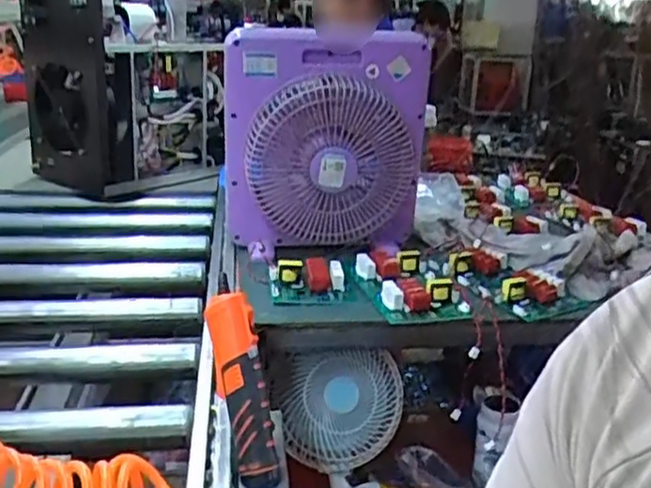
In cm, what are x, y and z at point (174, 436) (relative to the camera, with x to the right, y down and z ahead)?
(-16.7, 21.3, 76.0)

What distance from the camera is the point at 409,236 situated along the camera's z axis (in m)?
1.193

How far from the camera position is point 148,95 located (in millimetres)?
1455

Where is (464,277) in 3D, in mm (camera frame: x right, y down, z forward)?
(208, 50, 1031)

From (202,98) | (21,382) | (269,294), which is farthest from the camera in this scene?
(202,98)

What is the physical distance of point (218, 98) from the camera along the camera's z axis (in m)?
1.604

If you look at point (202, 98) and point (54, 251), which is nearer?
point (54, 251)

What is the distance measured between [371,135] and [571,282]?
367 millimetres

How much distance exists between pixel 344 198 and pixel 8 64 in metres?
1.655

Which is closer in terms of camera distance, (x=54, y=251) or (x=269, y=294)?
(x=269, y=294)

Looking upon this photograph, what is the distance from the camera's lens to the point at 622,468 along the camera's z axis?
0.761 ft

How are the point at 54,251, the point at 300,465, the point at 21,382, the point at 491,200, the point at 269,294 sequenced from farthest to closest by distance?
1. the point at 491,200
2. the point at 54,251
3. the point at 300,465
4. the point at 269,294
5. the point at 21,382

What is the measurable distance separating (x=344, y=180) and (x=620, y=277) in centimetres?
43.7

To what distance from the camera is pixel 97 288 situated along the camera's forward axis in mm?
1128

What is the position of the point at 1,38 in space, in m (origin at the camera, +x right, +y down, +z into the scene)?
(-1.009, -0.639, 2.146)

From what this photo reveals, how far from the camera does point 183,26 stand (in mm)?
1545

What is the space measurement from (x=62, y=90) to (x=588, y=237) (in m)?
1.001

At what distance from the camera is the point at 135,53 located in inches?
55.92

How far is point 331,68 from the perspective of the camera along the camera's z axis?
3.346 ft

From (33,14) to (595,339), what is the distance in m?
1.221

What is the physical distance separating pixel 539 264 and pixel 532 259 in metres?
0.021

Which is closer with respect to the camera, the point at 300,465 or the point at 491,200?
the point at 300,465

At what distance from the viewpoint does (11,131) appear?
1.750 meters
